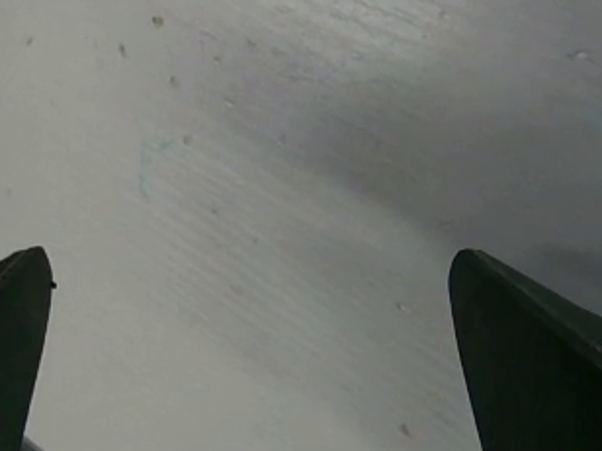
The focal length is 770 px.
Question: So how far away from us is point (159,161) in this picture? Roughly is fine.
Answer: Its depth is about 21 cm.

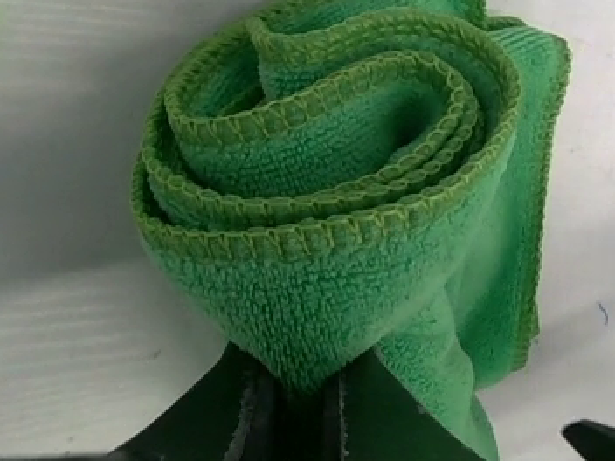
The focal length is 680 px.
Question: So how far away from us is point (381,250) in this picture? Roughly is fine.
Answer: Its depth is about 10 cm.

